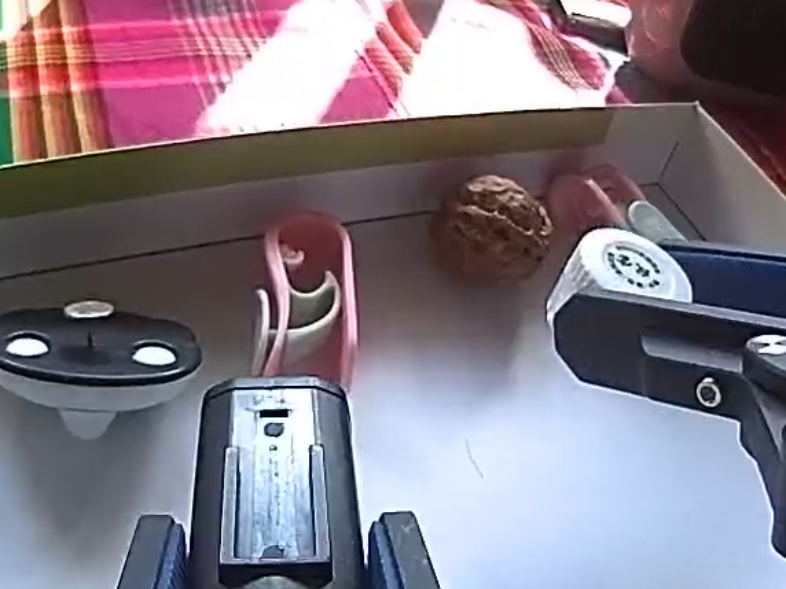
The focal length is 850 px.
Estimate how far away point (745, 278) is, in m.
0.157
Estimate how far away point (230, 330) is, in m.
0.204
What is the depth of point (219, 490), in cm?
12.1
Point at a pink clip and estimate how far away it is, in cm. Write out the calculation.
Pixel: (309, 304)
Opposite edges: (257, 297), (354, 301)
Span in the image = sqrt((354 - 257)**2 + (301 - 297)**2) = 97 px
Real span ~ 2.2 cm
Depth = focal length * real span / span in the image = 850 * 2.2 / 97 = 19.3 cm
